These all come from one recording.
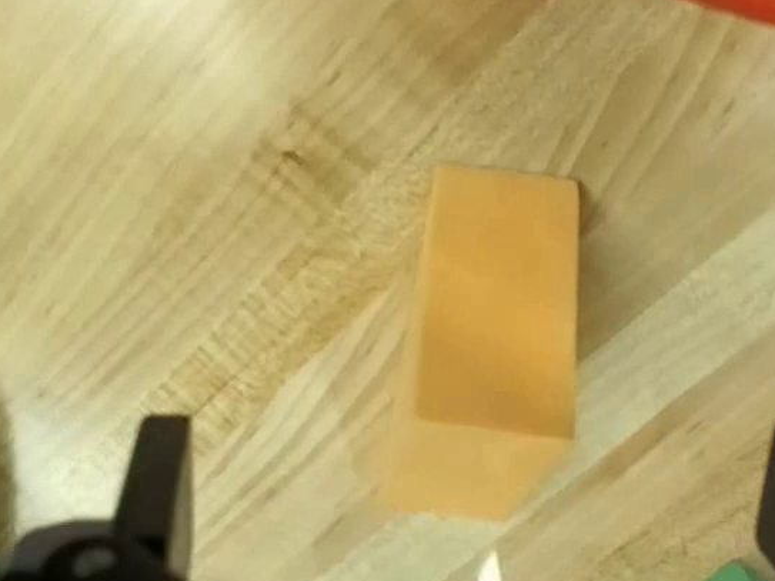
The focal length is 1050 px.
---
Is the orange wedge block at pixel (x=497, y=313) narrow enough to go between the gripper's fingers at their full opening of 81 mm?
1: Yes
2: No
1

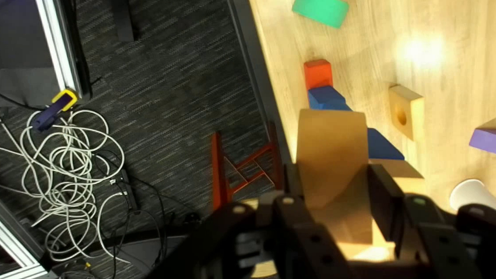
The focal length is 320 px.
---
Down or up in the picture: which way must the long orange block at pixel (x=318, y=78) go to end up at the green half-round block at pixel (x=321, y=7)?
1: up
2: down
1

